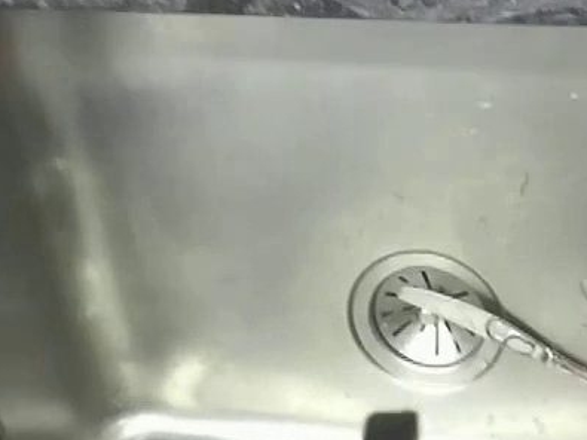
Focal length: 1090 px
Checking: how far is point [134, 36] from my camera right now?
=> Approx. 75.4 centimeters
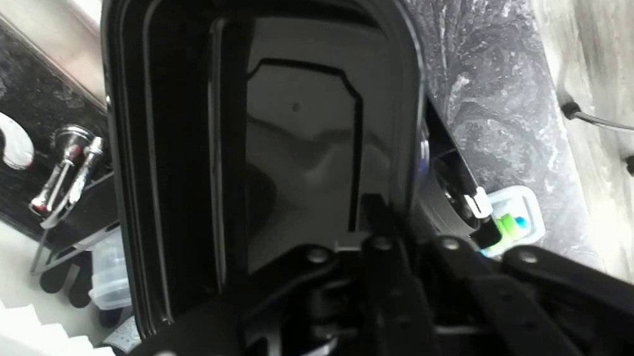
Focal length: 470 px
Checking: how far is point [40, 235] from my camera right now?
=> Approx. 54.0 centimeters
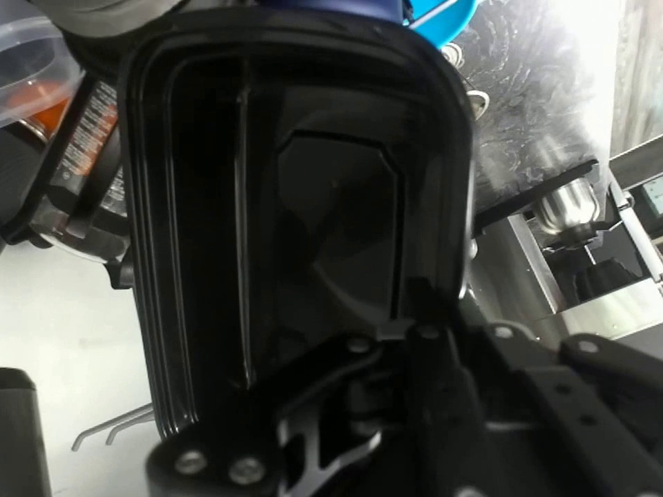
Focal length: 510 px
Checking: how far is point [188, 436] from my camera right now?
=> Approx. 9.0 centimeters
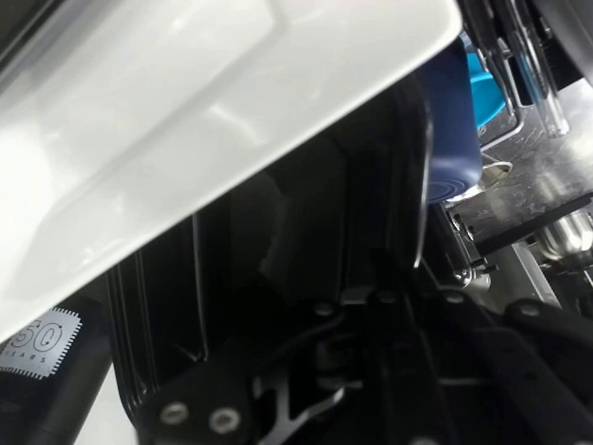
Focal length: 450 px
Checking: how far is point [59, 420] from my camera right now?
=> Approx. 33.4 centimeters
